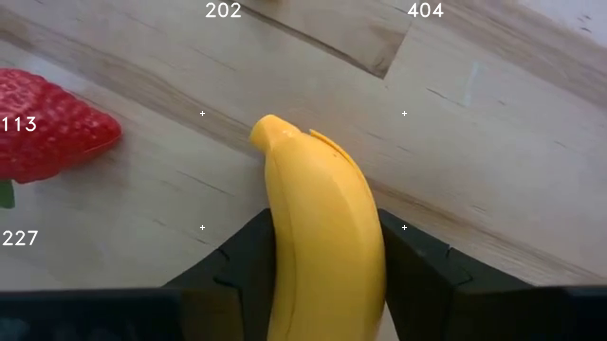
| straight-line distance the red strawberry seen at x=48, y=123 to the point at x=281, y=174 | 0.067 m |
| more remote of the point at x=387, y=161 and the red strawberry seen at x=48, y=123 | The point at x=387, y=161 |
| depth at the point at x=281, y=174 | 0.085 m |
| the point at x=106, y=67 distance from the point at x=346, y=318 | 0.111 m |
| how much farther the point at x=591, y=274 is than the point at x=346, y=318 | 0.037 m |
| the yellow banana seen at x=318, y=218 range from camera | 0.080 m |
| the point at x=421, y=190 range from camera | 0.112 m |
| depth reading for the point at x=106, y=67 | 0.106 m |
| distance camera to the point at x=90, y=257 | 0.114 m |
